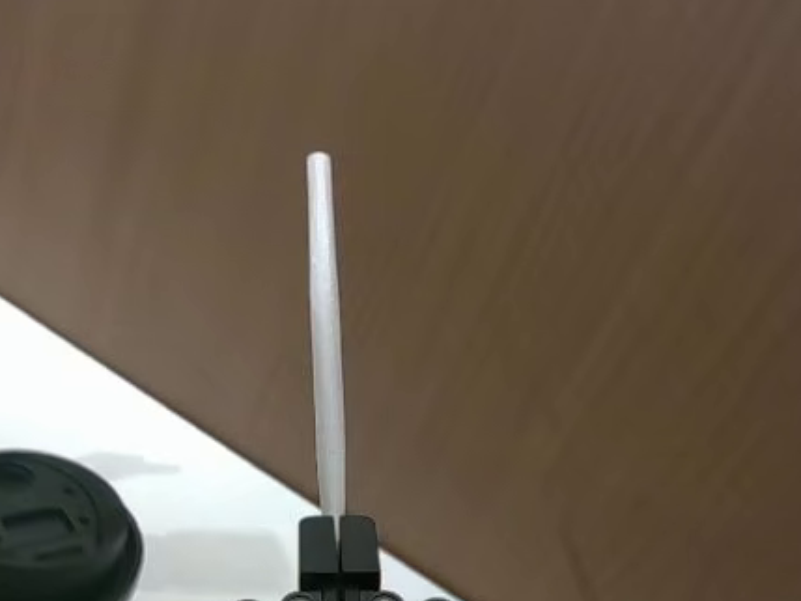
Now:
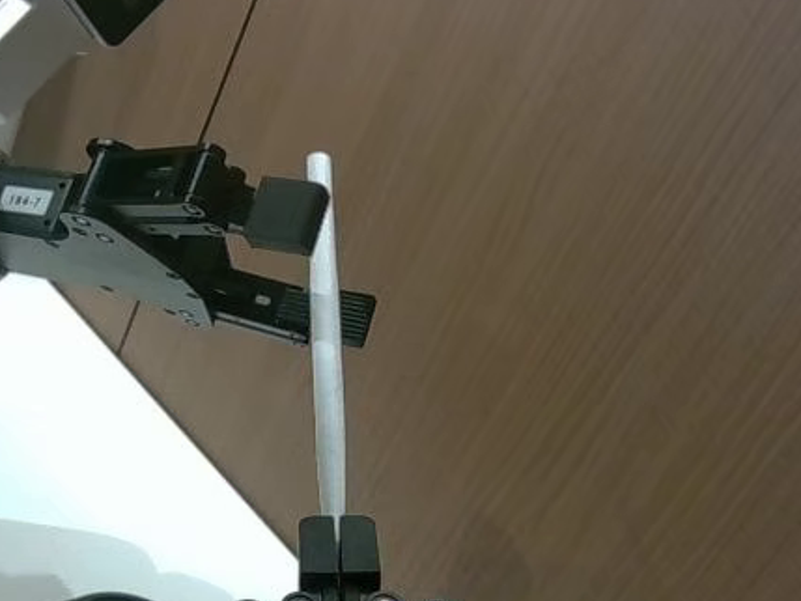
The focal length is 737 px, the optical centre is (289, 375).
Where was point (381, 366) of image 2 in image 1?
[212, 189]
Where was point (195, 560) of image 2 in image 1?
[61, 428]
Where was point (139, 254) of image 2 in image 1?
moved
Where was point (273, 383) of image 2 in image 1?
[99, 232]
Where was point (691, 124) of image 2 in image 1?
out of view
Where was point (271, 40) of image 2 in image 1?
out of view
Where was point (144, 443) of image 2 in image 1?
out of view
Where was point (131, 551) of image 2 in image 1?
out of view
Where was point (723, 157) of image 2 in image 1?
out of view
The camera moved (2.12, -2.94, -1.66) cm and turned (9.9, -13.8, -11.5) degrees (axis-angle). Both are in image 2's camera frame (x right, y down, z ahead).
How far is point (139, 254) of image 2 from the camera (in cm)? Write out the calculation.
Same point in image 1: it moved, so can't triangulate
Depth ≈ 22.9 cm
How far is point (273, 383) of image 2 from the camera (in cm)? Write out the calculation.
Same point in image 1: (99, 232)
Lens distortion: small
With the camera's turn undone = (99, 232) rotated by (-9.9, 13.8, 11.5) degrees = (300, 347)
Parallax in y = 347 − 383 = -36 px
Pixels from centre = 347 − 375 = -28 px
Depth = (focal length × move down − pixels from centre × move ahead) / parallax = (737 × (-2.94) − (-28) × (-1.66)) / (-36) = (-2166.78 − 46.48) / (-36) = -2213.26 / (-36) = 61.5 cm
